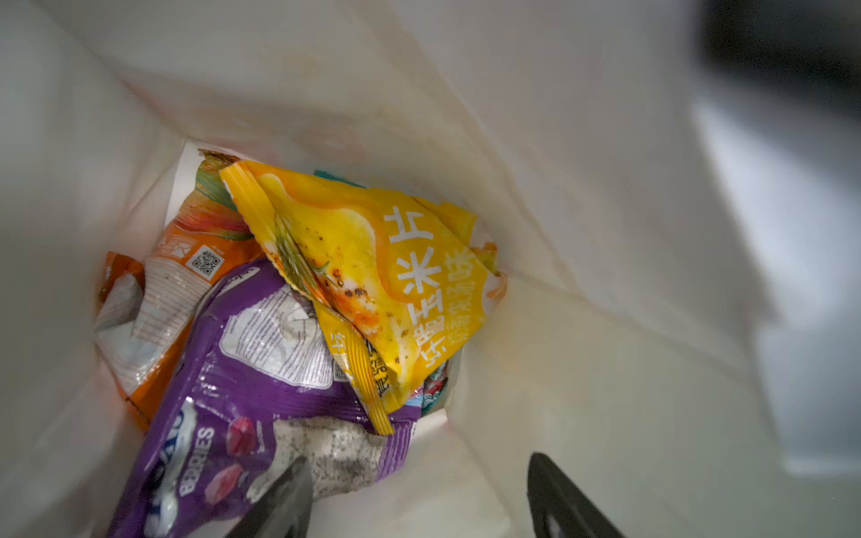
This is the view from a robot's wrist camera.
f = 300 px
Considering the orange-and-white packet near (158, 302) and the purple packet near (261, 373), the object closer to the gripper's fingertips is the purple packet.
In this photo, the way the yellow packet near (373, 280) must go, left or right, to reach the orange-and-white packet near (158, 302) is left.
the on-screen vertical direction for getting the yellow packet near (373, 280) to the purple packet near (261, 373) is down
